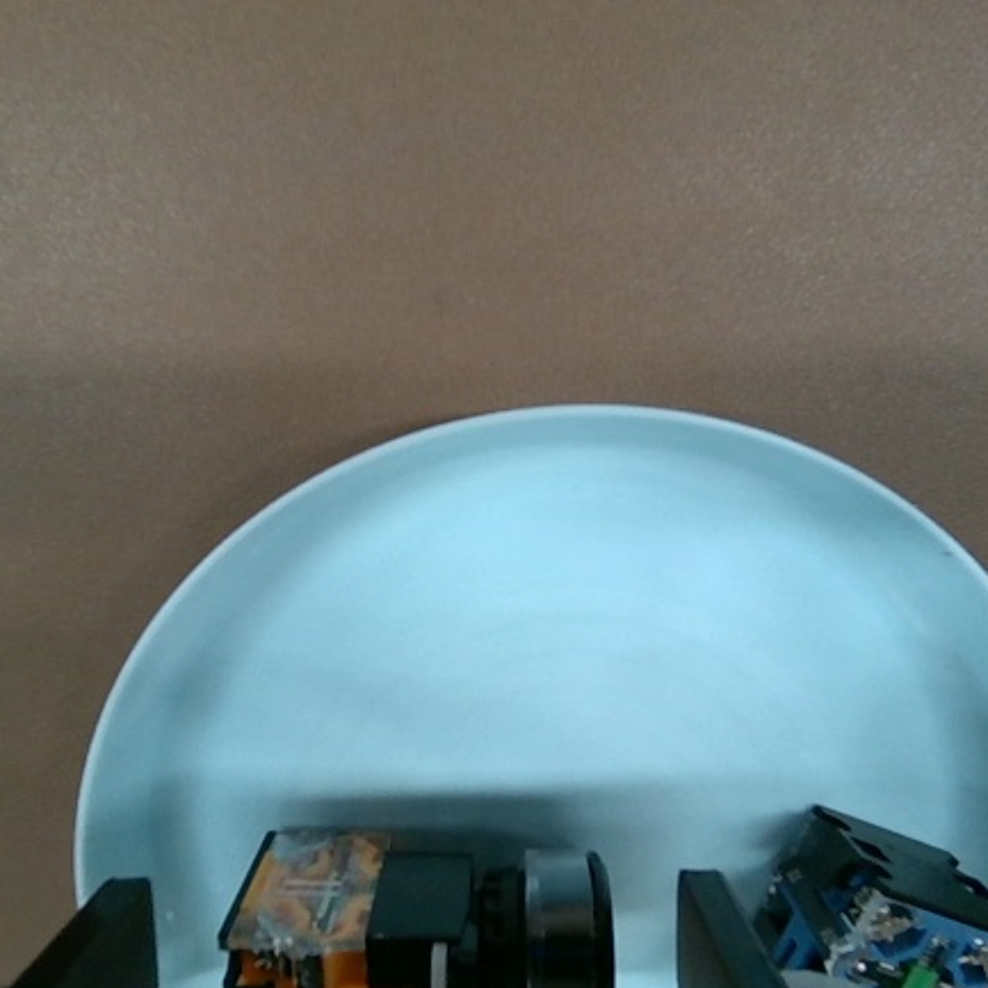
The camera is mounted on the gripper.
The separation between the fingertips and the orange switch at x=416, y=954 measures 2 cm.
